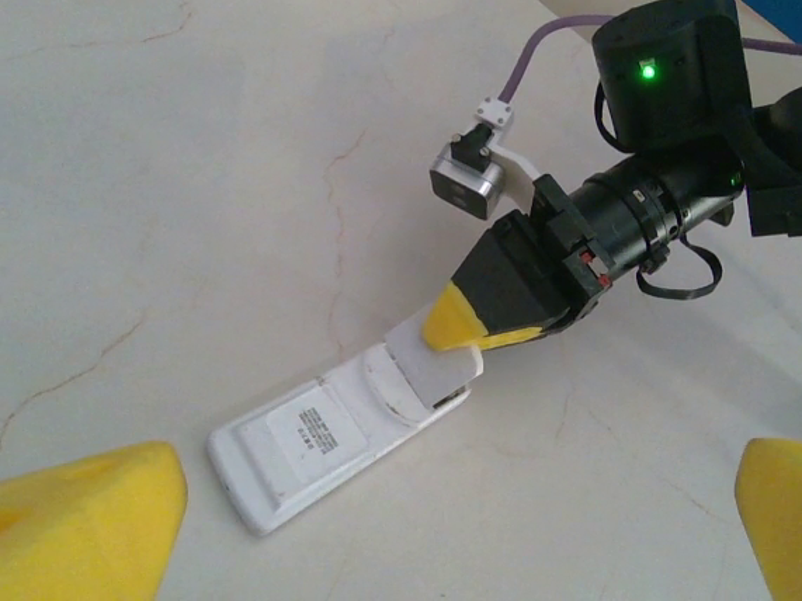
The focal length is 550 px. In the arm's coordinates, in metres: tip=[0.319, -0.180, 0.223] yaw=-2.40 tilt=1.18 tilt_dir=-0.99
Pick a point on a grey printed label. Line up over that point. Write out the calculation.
Grey printed label: at (316, 433)
Spot straight below the gripper: below the picture
Error right in the picture ≈ -0.002 m
Error up in the picture ≈ 0.081 m
Picture right, in the arm's axes = (cos(yaw), sin(yaw)) = (cos(-2.40), sin(-2.40)) = (-0.737, -0.675)
Picture up, in the arm's axes = (-sin(yaw), cos(yaw)) = (0.675, -0.737)
Move = error right × picture right + error up × picture up = -0.002 × (-0.737, -0.675) + 0.081 × (0.675, -0.737) = (0.056, -0.058) m
Goal = tip + move = (0.319, -0.180) + (0.056, -0.058) = (0.375, -0.238) m
Distance to move = √(0.056² + (-0.058)²) = 0.081 m
Already lined up (within 0.02 m)? 0.081 ≥ 0.02, so no
